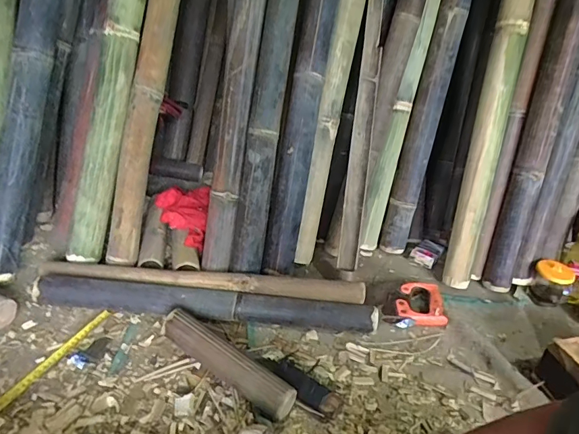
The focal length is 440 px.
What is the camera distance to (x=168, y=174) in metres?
1.281

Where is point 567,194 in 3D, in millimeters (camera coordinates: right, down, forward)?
(636, -52, 999)

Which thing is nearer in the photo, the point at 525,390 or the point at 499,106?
the point at 525,390

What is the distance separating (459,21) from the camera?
0.934 m

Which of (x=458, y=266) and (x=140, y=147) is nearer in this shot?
(x=140, y=147)

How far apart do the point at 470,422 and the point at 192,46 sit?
3.941 ft

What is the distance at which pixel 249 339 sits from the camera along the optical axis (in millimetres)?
827

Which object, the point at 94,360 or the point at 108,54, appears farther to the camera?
the point at 108,54

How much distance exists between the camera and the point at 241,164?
0.884 m

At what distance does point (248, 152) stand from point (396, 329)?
0.463 meters

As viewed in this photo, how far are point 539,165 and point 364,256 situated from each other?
0.437 m

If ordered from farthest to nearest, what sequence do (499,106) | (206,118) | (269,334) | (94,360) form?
1. (206,118)
2. (499,106)
3. (269,334)
4. (94,360)

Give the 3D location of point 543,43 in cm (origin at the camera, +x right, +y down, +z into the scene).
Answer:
(53.8, -36.8, 92.5)

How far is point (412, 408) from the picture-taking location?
2.398 feet

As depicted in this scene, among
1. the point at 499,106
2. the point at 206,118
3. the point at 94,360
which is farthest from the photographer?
the point at 206,118

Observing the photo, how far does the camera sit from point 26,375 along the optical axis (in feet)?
2.325

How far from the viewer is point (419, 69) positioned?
97.8cm

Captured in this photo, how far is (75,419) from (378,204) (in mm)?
748

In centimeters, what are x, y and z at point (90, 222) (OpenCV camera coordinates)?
(-41.0, 1.2, 90.0)

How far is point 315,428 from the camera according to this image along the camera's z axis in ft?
2.243

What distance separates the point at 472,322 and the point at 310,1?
736mm

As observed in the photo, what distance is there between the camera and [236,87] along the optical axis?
880 mm

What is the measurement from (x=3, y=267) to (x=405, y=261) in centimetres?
86.7
